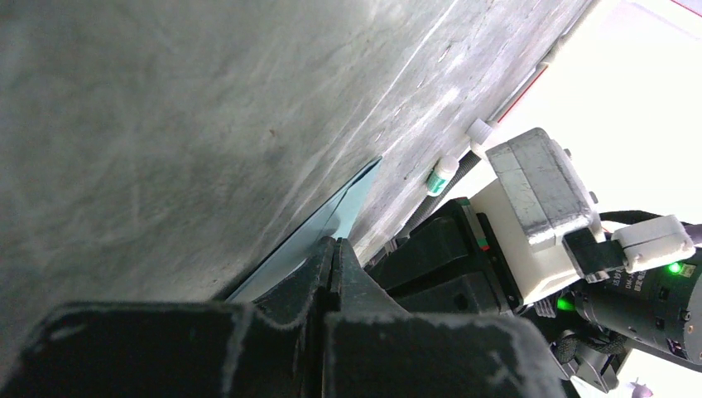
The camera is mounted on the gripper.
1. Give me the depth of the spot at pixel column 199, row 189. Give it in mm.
About 52 millimetres
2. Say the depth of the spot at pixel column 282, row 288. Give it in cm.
About 9.0 centimetres
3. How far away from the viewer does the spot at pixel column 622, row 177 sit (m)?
About 0.710 metres
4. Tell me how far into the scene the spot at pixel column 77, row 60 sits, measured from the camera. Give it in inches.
About 1.1 inches
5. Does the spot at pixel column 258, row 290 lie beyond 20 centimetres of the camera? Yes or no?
No
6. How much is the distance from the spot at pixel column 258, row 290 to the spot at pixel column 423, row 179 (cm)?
About 23.7 centimetres
